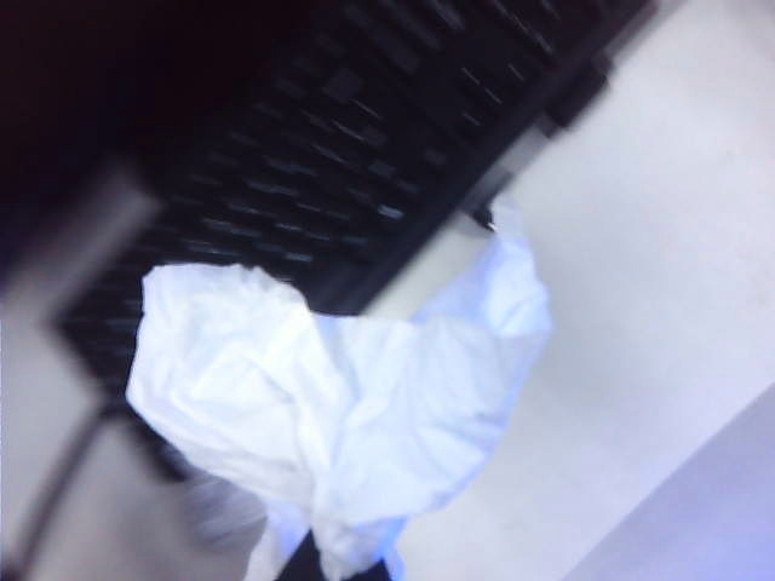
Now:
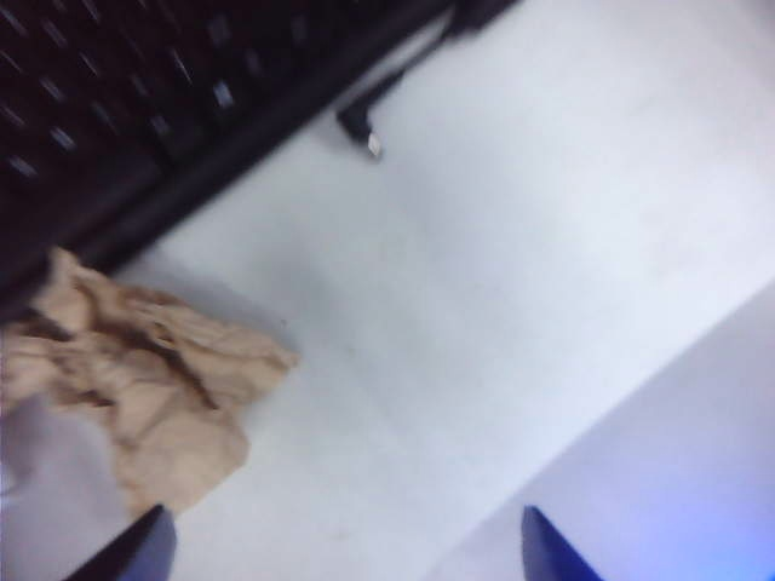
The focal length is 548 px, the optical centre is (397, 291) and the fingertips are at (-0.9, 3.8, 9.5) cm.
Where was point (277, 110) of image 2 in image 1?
[424, 215]
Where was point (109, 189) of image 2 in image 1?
[325, 284]
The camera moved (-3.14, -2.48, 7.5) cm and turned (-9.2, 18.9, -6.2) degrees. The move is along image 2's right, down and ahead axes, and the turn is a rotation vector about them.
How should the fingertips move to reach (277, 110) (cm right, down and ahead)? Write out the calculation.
In image 1: (424, 215)
Lens distortion: small, but there's too little parallax to triangulate reliably
Depth by eye ≈ 23.2 cm
Right of the camera = (x - centre x) * depth / focal length = (277 - 397) * 23.2 / 548 = -5.1 cm
Down from the camera = (y - centre y) * depth / focal length = (110 - 291) * 23.2 / 548 = -7.7 cm
From the fingertips = (right, down, depth) - fingertips = (-5.1, -7.7, 23.2) - (-0.9, 3.8, 9.5) = (-4.2, -11.5, 13.7) cm
Between the fingers? no
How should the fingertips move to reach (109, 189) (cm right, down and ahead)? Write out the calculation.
In image 1: (325, 284)
Lens distortion: small, but there's too little parallax to triangulate reliably
Depth by eye ≈ 22.0 cm
Right of the camera = (x - centre x) * depth / focal length = (109 - 397) * 22.0 / 548 = -11.6 cm
Down from the camera = (y - centre y) * depth / focal length = (189 - 291) * 22.0 / 548 = -4.1 cm
From the fingertips = (right, down, depth) - fingertips = (-11.6, -4.1, 22.0) - (-0.9, 3.8, 9.5) = (-10.7, -7.9, 12.5) cm
Between the fingers? no
